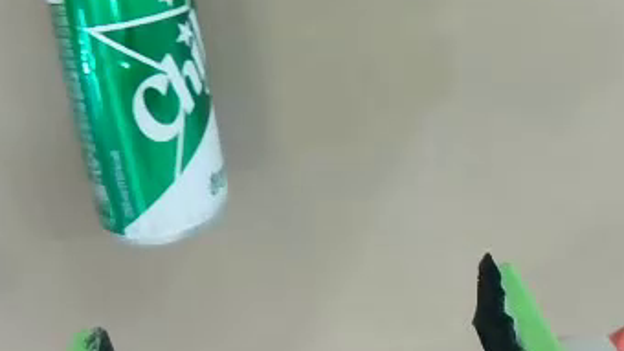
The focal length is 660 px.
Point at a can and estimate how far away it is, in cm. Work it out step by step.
Position in the image: (129, 79)
Opposite edges: (64, 70), (203, 44)
Size in pixels = sqrt((203 - 64)^2 + (70 - 44)^2) = 141 px
Physical size ≈ 4.9 cm
Distance = focal length * physical size / size in pixels = 660 * 4.9 / 141 = 22.9 cm
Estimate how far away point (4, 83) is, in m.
0.263
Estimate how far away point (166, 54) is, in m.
0.218
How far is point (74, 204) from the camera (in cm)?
28.5
